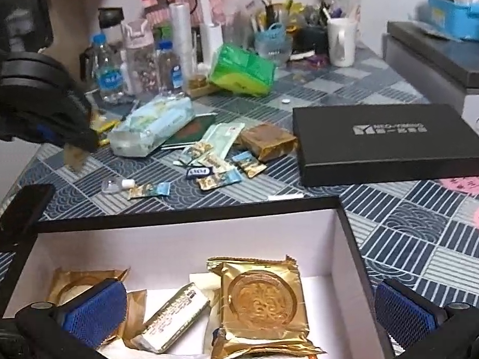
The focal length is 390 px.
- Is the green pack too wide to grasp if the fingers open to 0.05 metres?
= yep
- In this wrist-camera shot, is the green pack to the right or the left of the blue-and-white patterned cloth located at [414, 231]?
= left
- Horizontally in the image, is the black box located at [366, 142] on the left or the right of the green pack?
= right
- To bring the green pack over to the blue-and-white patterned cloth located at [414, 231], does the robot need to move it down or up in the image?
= down
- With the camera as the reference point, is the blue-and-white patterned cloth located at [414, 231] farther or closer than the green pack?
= closer
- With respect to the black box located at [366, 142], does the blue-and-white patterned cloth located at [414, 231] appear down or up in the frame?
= down
